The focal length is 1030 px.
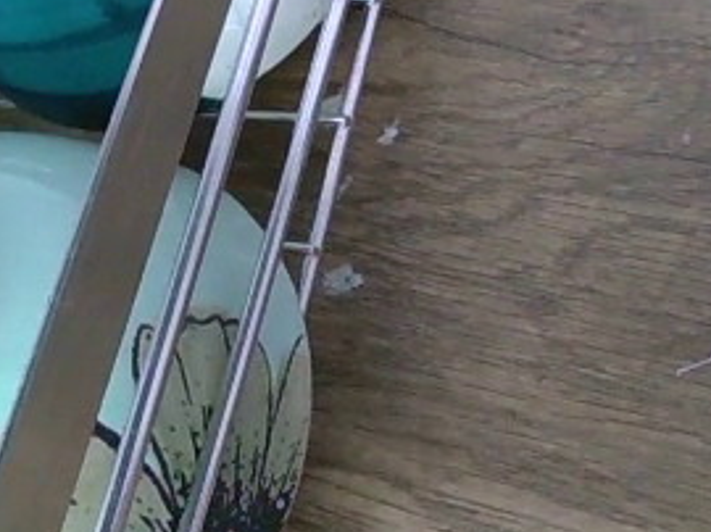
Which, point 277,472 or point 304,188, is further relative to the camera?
point 304,188

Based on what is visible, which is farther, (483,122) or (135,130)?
(483,122)

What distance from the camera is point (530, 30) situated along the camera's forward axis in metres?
0.237

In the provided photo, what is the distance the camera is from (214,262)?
0.182 metres

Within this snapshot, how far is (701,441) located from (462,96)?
9.4 centimetres

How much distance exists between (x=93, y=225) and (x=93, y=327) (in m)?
0.012

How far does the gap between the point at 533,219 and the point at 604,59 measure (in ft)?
0.136

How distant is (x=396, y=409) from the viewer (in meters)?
0.216

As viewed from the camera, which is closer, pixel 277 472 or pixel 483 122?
pixel 277 472

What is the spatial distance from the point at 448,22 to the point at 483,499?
4.44 inches

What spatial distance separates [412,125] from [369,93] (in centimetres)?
1.5

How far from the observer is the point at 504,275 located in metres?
0.218

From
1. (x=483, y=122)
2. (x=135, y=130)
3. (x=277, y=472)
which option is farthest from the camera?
(x=483, y=122)

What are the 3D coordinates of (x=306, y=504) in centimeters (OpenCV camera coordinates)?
(-1.0, 4.9, 21.5)

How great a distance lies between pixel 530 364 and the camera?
8.24 inches

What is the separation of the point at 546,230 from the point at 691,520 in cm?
6.5

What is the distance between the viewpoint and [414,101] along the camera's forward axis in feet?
0.789

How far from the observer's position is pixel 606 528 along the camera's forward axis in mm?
193

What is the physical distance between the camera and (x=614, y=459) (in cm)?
19.7

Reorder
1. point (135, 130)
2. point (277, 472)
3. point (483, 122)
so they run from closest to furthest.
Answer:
point (135, 130) → point (277, 472) → point (483, 122)

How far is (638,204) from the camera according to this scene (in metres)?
0.213

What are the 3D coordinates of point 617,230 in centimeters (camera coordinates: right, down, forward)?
(5.5, -0.8, 21.3)

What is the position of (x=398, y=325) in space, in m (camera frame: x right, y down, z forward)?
(0.010, 0.013, 0.222)
